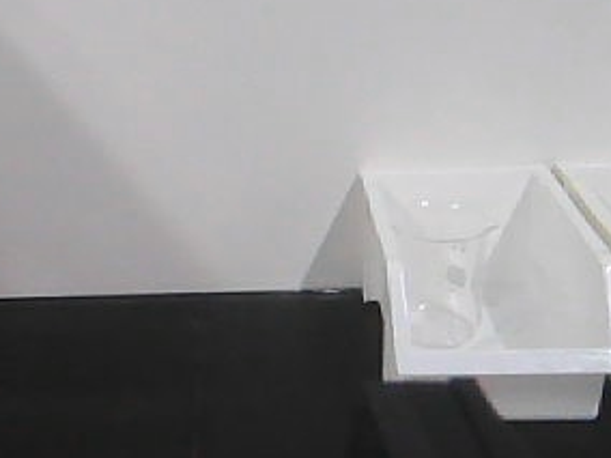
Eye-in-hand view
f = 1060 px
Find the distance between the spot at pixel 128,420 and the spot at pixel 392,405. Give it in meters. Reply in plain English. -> A string stretched from the spot at pixel 128,420 to the spot at pixel 392,405 would measure 0.697 m.
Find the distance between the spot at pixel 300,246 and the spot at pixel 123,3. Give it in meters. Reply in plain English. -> A string stretched from the spot at pixel 300,246 to the spot at pixel 123,3 would measure 0.267 m.
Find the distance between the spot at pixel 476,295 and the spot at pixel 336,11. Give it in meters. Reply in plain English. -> A string stretched from the spot at pixel 476,295 to the spot at pixel 336,11 would measure 0.265 m.
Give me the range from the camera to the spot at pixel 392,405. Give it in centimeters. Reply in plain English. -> The spot at pixel 392,405 lies at roughly 10.9 cm from the camera.
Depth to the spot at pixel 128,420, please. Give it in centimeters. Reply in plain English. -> The range from the camera to the spot at pixel 128,420 is 78.1 cm.
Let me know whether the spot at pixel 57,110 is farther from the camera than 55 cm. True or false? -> true
